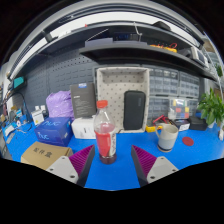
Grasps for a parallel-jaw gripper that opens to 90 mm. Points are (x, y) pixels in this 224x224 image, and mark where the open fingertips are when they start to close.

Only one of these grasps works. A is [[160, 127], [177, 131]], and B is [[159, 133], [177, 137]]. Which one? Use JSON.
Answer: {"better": "B", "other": "slips"}

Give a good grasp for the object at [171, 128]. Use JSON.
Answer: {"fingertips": [[159, 132], [177, 136]]}

